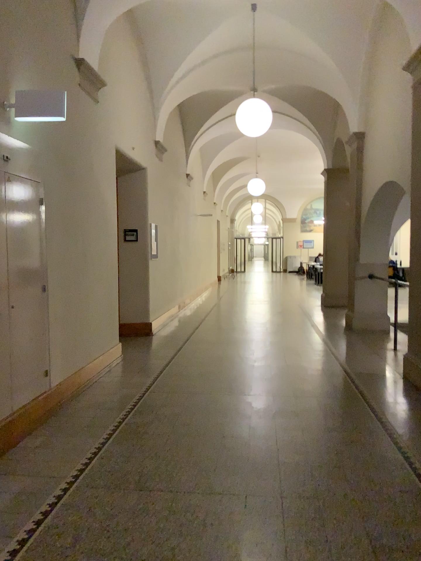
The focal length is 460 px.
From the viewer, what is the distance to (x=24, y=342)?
137 inches

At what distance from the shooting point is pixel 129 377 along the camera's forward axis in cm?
493

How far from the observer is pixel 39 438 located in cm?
342

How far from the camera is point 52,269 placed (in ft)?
13.1

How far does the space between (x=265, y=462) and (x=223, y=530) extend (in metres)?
0.77

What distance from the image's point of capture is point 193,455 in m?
3.09

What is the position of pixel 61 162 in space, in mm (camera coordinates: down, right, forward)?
(-1030, -1360, 4266)

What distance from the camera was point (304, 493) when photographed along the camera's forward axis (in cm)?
263

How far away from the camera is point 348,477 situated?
9.18 feet

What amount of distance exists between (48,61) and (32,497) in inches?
134

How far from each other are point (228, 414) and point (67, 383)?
154 cm

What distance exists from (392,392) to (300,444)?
5.01 ft

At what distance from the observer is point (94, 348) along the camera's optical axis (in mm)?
4969

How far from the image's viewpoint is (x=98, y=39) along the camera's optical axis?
4871mm

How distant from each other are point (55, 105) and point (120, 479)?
256 cm

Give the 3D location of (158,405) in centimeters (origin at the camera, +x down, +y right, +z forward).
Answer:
(115, -45, 406)

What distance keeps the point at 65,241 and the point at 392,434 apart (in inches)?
127

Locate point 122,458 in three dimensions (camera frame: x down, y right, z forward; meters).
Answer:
(1.21, -0.57, 3.06)
